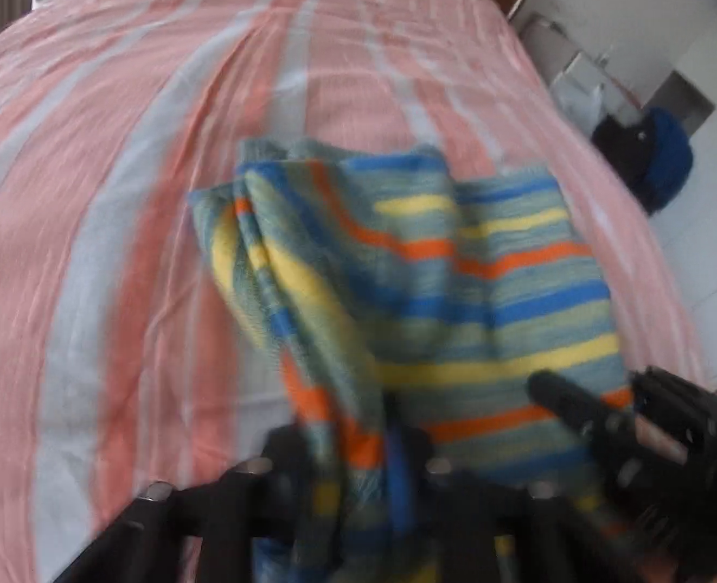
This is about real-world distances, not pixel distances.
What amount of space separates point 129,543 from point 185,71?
0.847 feet

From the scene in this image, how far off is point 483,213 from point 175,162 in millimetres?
156

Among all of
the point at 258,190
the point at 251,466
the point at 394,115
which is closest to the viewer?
the point at 251,466

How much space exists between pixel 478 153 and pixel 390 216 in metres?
0.15

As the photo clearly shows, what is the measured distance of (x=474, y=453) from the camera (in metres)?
0.10

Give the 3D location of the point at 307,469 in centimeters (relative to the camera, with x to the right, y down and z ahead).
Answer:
(-1.3, 4.6, 7.7)

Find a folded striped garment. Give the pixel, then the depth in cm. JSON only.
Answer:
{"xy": [435, 283], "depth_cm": 12.8}

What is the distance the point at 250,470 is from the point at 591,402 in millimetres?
115

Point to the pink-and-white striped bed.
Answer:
(77,228)

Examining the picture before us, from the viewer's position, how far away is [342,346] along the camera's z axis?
0.307 ft

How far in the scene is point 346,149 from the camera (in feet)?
0.57

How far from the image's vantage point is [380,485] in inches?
3.23

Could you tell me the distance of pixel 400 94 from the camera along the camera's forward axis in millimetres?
259

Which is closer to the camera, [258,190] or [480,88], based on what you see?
[258,190]

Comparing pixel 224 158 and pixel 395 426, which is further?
pixel 224 158

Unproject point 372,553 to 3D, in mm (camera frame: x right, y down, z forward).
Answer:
(5, 73, 73)

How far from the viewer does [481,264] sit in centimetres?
14.9

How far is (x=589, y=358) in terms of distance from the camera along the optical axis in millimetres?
122

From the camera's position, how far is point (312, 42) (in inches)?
11.09
